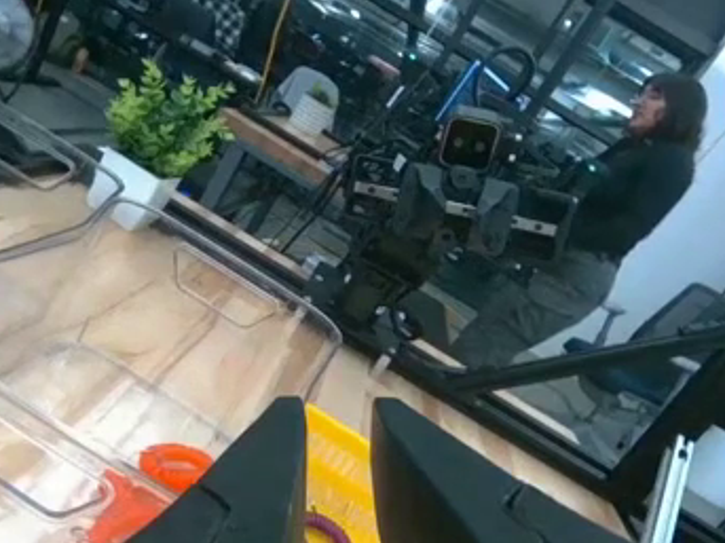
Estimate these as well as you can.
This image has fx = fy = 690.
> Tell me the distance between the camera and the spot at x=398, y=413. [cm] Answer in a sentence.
I'd say 10 centimeters.
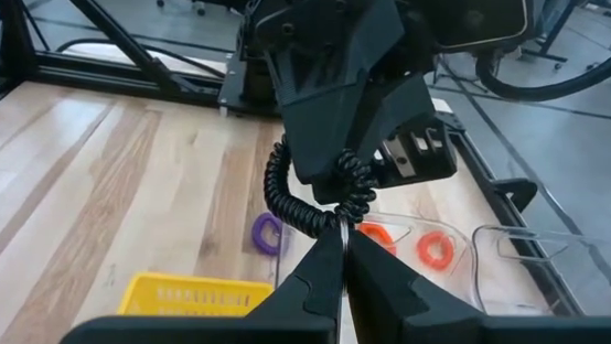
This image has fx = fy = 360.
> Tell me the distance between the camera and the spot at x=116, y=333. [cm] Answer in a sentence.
I'd say 4 centimeters.
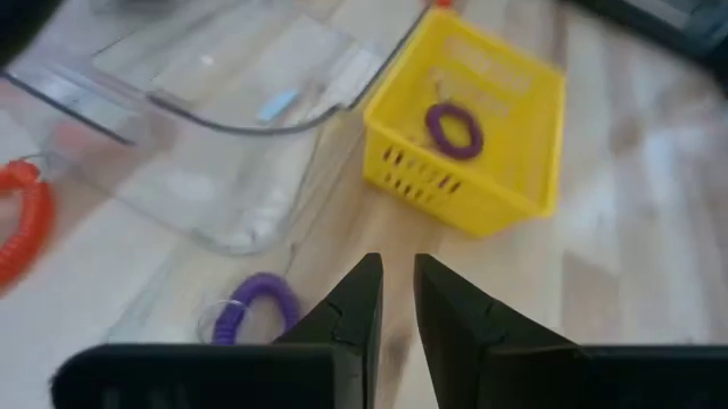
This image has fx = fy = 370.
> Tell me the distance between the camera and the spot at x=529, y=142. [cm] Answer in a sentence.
I'd say 26 centimeters.
